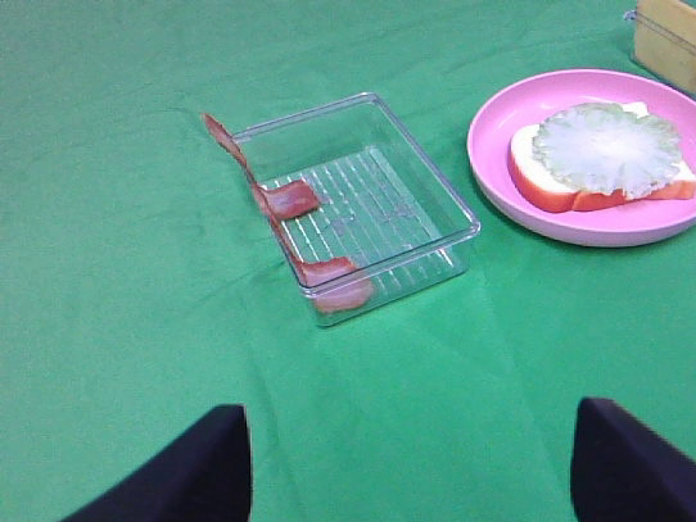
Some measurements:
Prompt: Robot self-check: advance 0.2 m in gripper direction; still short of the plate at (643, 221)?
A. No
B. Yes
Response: B. Yes

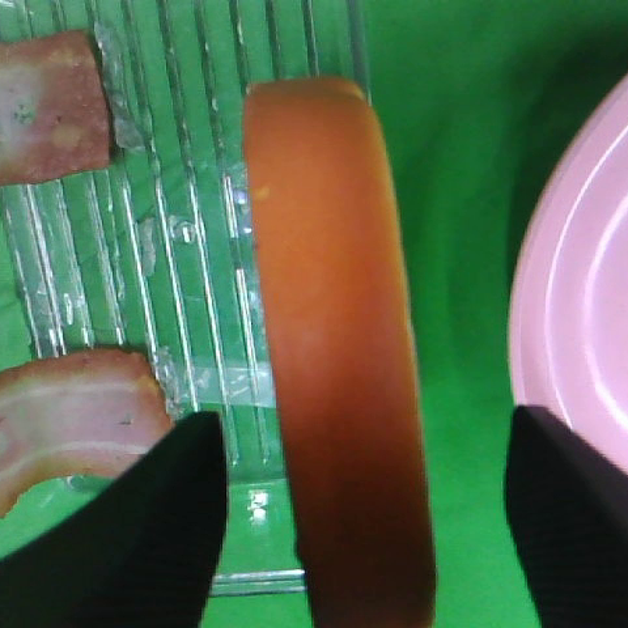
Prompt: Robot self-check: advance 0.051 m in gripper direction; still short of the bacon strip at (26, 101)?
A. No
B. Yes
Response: B. Yes

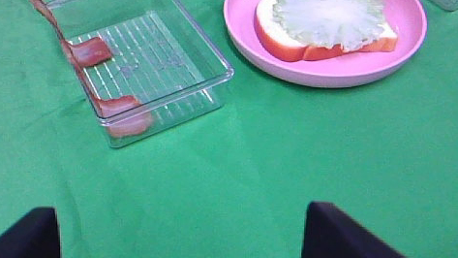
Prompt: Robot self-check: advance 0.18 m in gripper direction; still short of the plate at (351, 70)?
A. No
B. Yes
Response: B. Yes

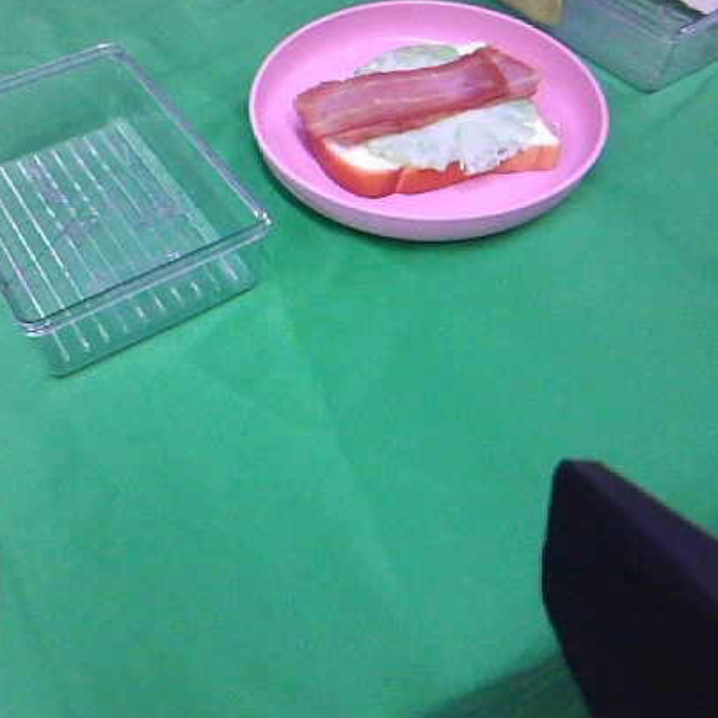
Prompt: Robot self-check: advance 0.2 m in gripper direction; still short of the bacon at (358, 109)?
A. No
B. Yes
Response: B. Yes

